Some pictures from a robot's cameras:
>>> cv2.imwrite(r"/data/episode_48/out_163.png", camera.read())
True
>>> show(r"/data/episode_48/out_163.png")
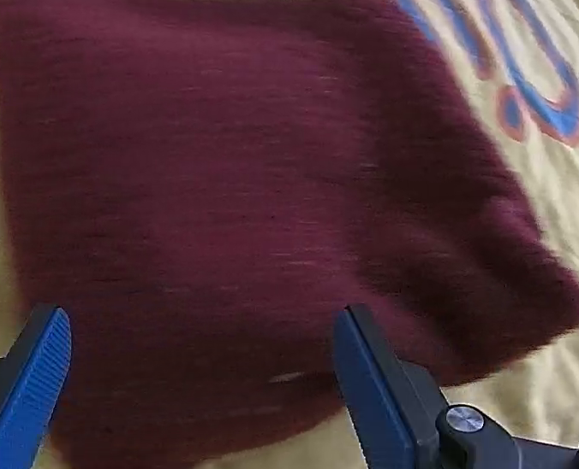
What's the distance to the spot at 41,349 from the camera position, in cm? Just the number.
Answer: 9.3
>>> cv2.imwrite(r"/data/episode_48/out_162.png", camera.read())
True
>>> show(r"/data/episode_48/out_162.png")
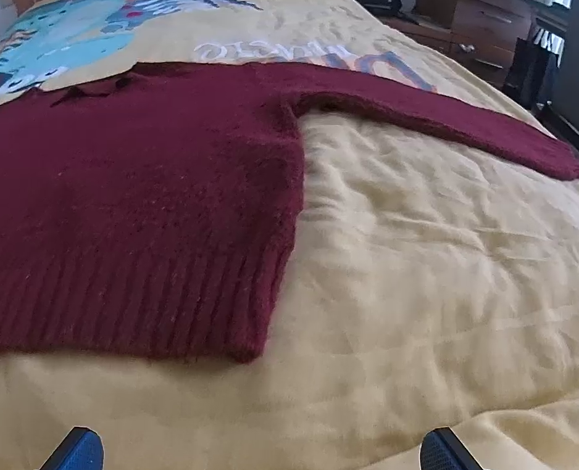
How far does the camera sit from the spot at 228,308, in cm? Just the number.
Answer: 21.3
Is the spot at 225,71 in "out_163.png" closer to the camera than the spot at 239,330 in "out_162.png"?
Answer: Nope
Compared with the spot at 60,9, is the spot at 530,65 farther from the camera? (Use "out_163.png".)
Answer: Yep
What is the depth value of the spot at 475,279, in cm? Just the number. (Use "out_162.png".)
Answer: 26.3
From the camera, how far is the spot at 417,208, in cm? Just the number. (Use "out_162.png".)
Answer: 31.1
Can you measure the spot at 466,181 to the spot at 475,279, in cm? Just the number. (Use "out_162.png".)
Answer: 12.3
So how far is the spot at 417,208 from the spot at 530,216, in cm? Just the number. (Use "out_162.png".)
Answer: 13.0
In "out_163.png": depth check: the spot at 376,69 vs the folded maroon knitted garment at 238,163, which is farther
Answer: spot at 376,69
